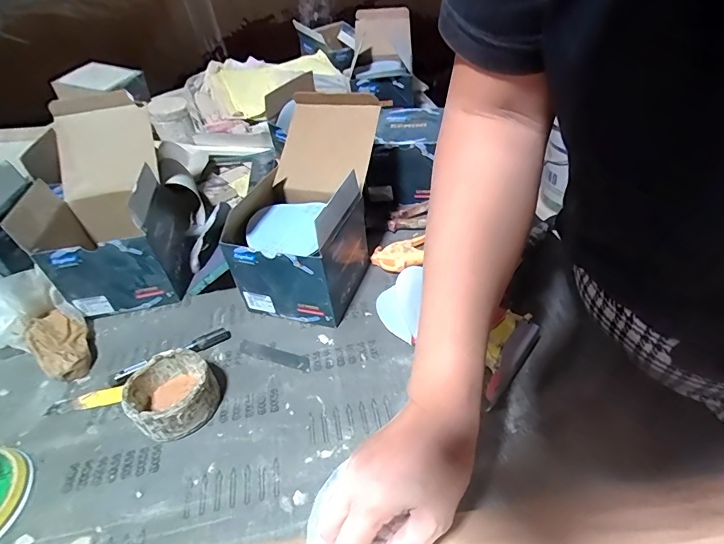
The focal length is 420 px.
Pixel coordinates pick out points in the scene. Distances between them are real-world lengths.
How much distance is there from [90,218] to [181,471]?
42.9 centimetres

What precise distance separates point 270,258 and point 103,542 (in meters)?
0.296

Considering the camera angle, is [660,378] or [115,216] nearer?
[660,378]

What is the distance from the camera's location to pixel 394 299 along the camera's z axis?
0.516 metres

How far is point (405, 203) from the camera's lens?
2.323 ft

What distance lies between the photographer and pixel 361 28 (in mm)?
1065

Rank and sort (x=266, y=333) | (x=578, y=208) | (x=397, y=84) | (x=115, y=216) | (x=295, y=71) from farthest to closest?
(x=295, y=71)
(x=397, y=84)
(x=115, y=216)
(x=266, y=333)
(x=578, y=208)

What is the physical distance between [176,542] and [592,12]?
1.558 feet

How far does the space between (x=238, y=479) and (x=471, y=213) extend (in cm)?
31.7

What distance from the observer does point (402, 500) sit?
0.247 m

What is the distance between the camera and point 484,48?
268mm

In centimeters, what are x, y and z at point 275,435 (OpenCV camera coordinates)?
(-8.6, 16.4, 41.9)

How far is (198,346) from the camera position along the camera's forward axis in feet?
1.673

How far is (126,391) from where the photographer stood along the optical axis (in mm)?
433

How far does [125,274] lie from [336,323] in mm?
279

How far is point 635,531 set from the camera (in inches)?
11.42

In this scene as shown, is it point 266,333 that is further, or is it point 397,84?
point 397,84

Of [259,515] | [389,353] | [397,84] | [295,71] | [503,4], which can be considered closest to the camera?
[503,4]

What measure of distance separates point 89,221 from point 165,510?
1.508 feet

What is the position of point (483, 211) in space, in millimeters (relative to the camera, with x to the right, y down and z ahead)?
(85, -42, 291)

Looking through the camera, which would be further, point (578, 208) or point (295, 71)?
point (295, 71)

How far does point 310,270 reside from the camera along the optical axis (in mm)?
461

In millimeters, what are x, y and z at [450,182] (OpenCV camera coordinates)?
(64, -65, 306)
